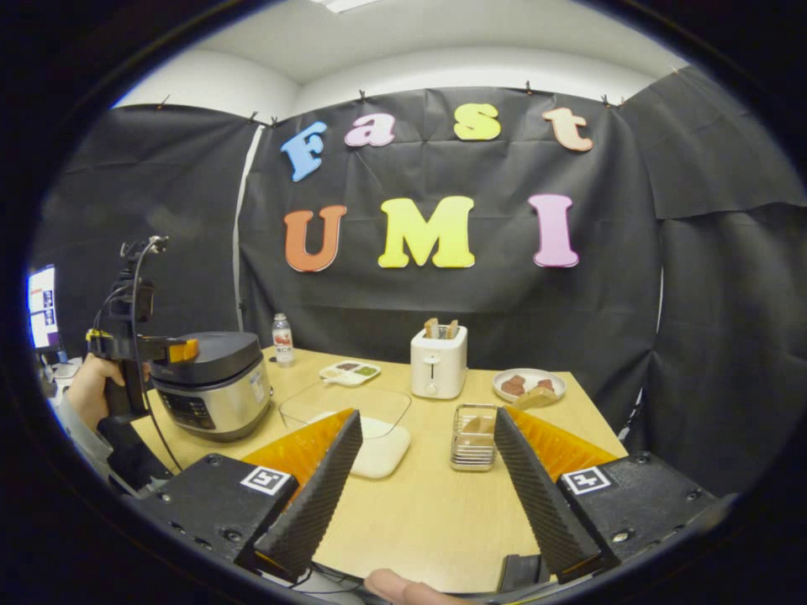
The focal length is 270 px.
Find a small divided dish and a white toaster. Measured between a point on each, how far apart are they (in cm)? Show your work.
Small divided dish: at (350, 370), depth ≈ 79.4 cm
White toaster: at (435, 370), depth ≈ 61.8 cm
Difference in the image plane ≈ 26.1 cm
Depth difference = 79.4 - 61.8 = 17.6 cm
Distance = √(difference in the image plane² + depth difference²) = √(26.1² + 17.6²) = 31.5 cm
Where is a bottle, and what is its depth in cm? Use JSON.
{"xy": [280, 336], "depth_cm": 76.6}
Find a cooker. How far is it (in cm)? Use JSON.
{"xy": [213, 386], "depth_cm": 32.7}
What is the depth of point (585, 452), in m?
0.080
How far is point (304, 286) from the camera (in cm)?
103.1
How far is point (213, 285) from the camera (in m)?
0.894
